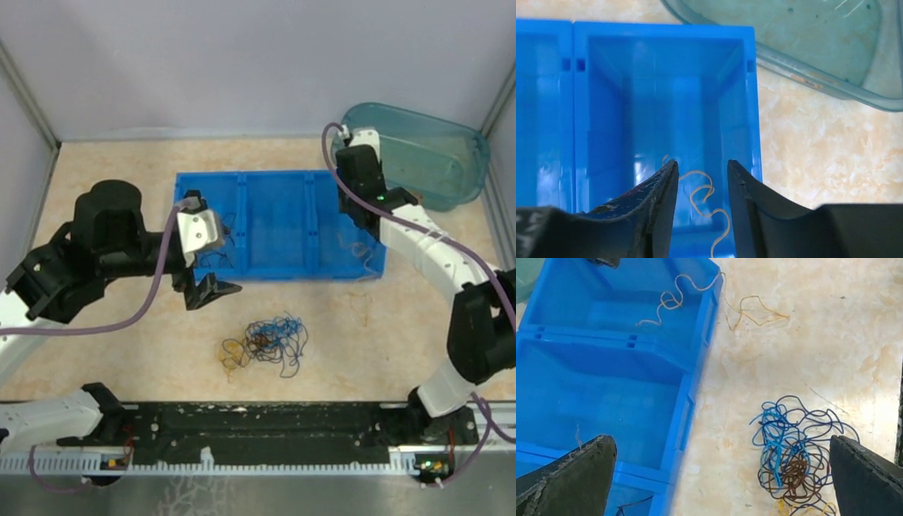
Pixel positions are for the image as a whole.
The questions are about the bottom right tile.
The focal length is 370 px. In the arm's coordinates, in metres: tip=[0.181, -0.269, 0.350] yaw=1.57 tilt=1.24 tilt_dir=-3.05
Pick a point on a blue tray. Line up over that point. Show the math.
Blue tray: pixel (694, 374)
Spot straight below the gripper: (790, 505)
Gap right in the image ~ -0.109 m
Gap up in the image ~ 0.160 m
Image right, in the arm's axes = (cos(yaw), sin(yaw)) = (cos(1.57), sin(1.57)) = (0.001, 1.000)
Image up, in the arm's axes = (-sin(yaw), cos(yaw)) = (-1.000, 0.001)
Move = gap right * image right + gap up * image up = -0.109 * (0.001, 1.000) + 0.160 * (-1.000, 0.001) = (-0.160, -0.109) m
Goal = tip + move = (0.181, -0.269) + (-0.160, -0.109) = (0.021, -0.378) m
Length of the move = sqrt((-0.160)**2 + (-0.109)**2) = 0.194 m
Lined up before moving (within 0.02 m)? 0.194 >= 0.02, so no
